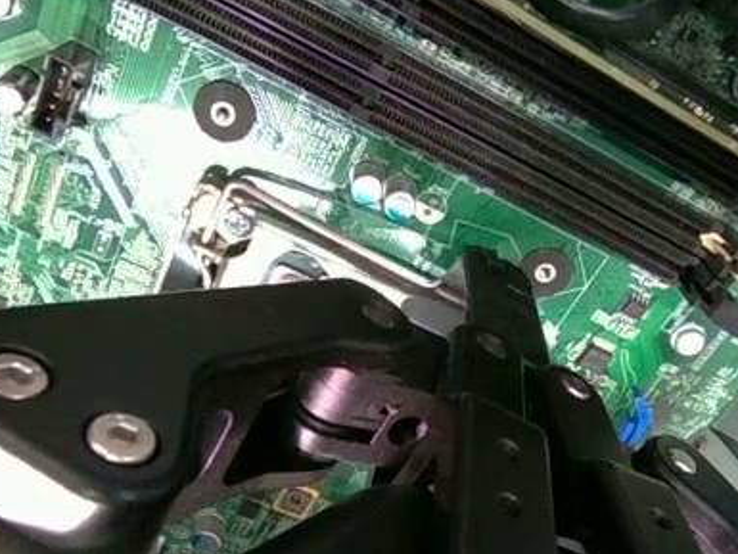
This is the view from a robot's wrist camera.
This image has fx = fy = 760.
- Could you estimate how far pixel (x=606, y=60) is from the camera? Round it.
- 11 centimeters
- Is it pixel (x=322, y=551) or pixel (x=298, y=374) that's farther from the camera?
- pixel (x=298, y=374)
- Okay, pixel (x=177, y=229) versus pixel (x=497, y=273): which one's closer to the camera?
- pixel (x=497, y=273)
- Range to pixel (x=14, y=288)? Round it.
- 18 centimeters
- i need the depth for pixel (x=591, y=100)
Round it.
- 14 centimeters
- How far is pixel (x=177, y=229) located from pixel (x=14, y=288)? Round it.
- 4 centimeters
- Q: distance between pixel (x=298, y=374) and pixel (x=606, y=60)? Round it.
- 6 centimeters
